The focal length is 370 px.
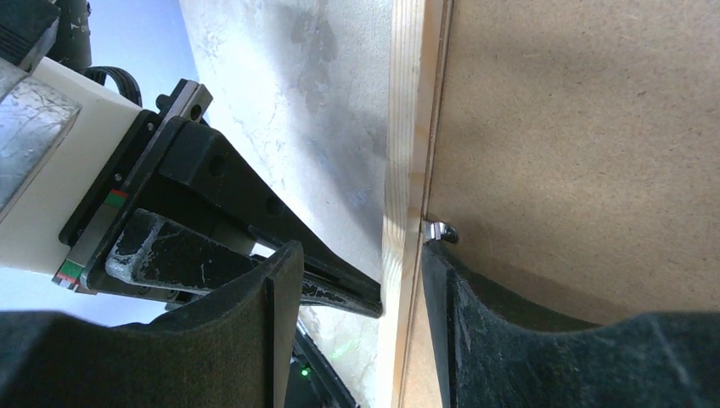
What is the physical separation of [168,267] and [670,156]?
0.137 metres

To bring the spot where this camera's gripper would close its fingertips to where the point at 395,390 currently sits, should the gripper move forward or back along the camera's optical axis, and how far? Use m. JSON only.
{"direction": "forward", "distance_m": 0.072}

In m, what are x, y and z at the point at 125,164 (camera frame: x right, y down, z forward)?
(-0.080, -0.015, 0.121)

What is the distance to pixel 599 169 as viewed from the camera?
0.086 m

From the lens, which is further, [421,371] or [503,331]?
[421,371]

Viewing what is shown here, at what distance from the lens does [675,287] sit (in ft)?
0.267

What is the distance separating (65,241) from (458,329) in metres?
0.119

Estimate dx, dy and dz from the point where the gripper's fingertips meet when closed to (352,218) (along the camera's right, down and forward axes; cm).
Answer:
(-0.7, -1.1, 7.3)

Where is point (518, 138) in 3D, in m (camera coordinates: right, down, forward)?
(0.041, -0.020, 0.100)

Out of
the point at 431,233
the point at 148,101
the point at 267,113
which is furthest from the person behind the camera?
the point at 148,101

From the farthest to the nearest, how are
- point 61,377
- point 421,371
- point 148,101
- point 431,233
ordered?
point 148,101 → point 421,371 → point 431,233 → point 61,377

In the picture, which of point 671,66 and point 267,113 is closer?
point 671,66

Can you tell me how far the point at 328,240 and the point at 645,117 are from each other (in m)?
0.218

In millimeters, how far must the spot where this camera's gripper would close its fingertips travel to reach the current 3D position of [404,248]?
18

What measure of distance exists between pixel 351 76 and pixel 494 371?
0.467 feet

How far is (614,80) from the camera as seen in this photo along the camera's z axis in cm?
7.7

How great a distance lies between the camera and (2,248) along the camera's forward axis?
103 mm

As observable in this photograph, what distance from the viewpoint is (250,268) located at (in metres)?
0.149

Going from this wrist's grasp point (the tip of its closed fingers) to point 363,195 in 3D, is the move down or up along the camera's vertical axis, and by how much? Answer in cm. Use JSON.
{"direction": "up", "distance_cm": 2.3}

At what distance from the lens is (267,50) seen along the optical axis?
24.0cm

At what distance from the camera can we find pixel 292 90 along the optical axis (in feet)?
0.757

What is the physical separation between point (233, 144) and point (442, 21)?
336mm

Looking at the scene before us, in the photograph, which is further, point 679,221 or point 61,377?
point 679,221

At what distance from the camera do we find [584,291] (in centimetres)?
10.0

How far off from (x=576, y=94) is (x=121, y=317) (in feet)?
2.175

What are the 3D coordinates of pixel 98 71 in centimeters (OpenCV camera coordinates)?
(-12.0, -6.2, 16.3)

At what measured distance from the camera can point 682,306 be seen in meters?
0.081
